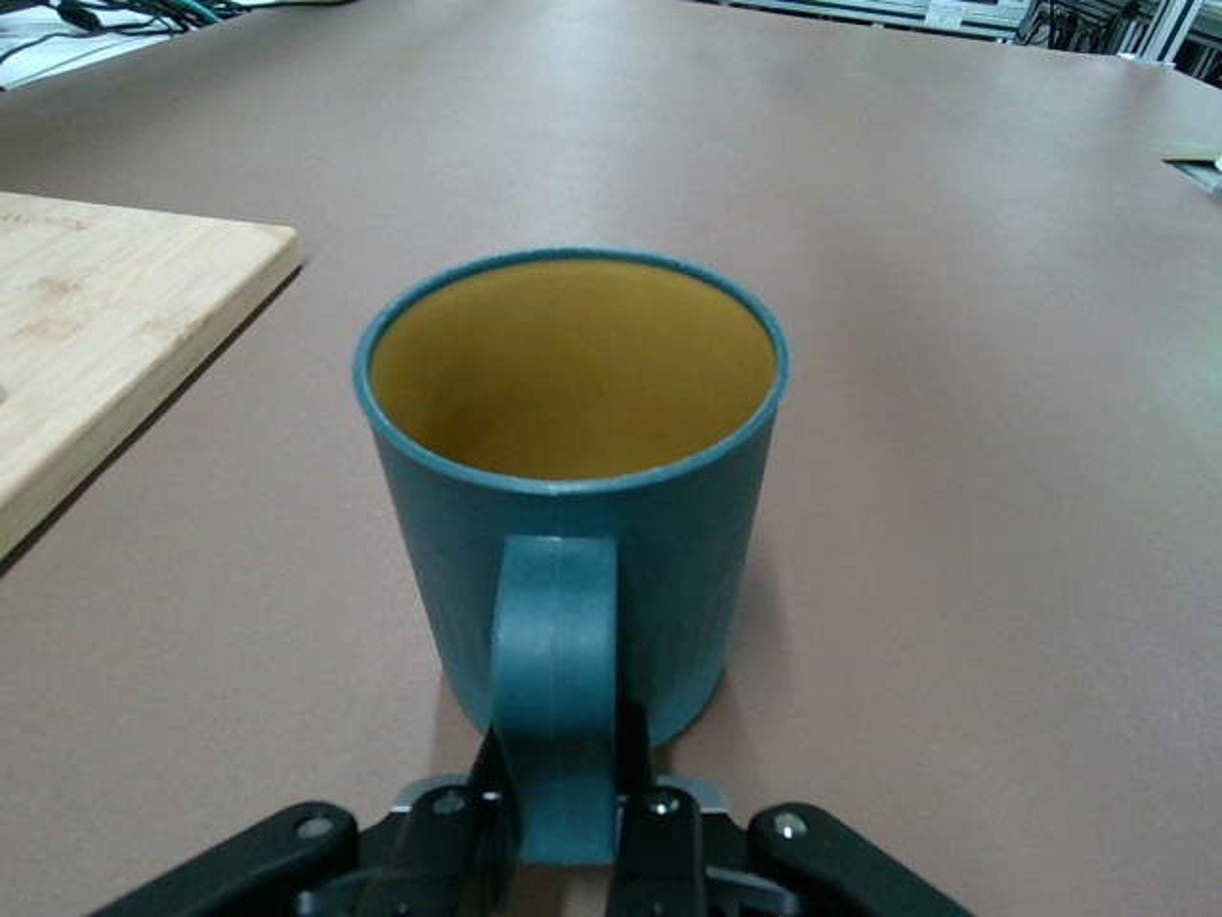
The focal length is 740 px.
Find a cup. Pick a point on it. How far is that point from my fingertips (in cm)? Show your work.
Where the fingertips would meet: pixel (570, 746), depth ≈ 16.4 cm
Cup: pixel (569, 402), depth ≈ 18.5 cm
Ahead = object depth - fingertip depth = 18.5 - 16.4 = 2.1 cm
Right of the fingertips ≈ -0.1 cm
Down from the fingertips ≈ -7.8 cm
Distance = sqrt(ahead^2 + right^2 + down^2) = sqrt(2.1^2 + (-0.1)^2 + (-7.8)^2) = 8.1 cm
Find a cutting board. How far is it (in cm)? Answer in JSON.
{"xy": [121, 297], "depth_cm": 29.2}
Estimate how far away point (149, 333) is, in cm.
27.5
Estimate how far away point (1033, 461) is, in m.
0.292
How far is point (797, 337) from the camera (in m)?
0.354
